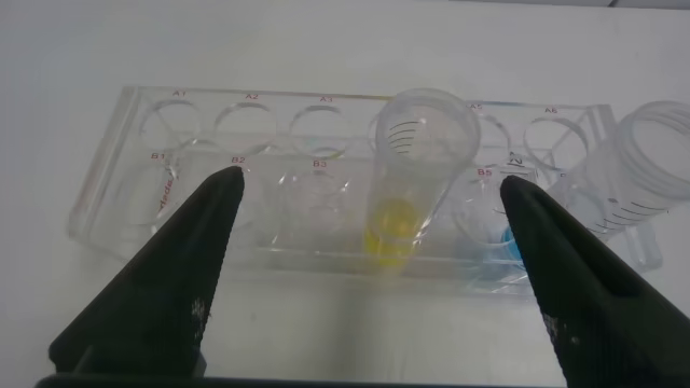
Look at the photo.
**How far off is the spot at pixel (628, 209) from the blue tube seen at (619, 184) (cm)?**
1.0 centimetres.

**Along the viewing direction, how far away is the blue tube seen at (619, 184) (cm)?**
10.8 centimetres.

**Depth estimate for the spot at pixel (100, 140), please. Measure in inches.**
9.5 inches.

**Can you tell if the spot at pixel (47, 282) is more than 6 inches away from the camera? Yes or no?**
Yes.

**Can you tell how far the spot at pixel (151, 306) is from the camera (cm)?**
7.1 centimetres.

